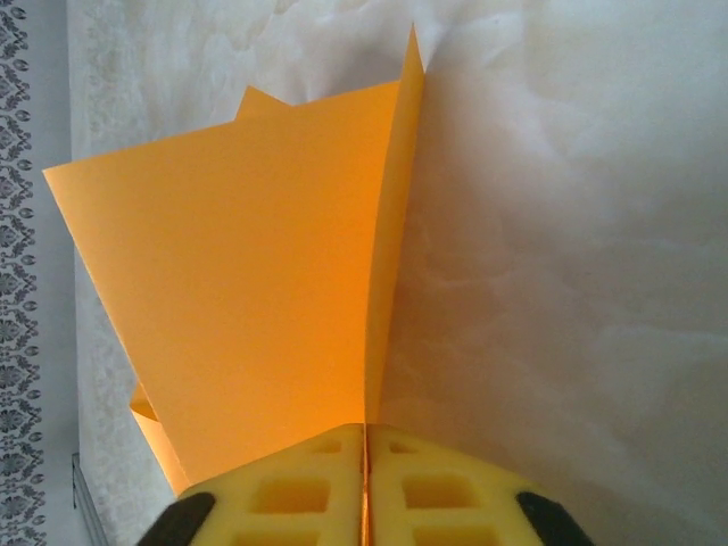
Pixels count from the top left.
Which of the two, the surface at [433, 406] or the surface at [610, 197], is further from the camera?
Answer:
surface at [433, 406]
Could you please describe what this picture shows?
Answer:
The picture shows yellow gripper fingers holding a piece of folded orange paper-like material over a pale marbled surface.
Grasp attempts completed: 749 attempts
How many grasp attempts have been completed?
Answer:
749 attempts.
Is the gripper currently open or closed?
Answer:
Closed on the orange sheet.
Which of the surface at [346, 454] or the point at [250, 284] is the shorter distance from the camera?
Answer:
surface at [346, 454]
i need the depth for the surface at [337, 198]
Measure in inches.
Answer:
3.7
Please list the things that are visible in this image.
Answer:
A folded orange sheet, a yellow gripper, a pale marbled surface and a strip with a dark ornamental pattern are visible.
